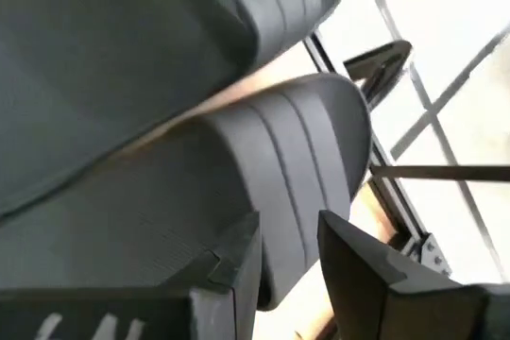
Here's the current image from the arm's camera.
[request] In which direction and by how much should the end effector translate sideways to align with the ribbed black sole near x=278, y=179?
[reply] left 0.3 cm
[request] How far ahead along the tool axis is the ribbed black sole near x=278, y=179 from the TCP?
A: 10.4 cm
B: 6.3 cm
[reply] B
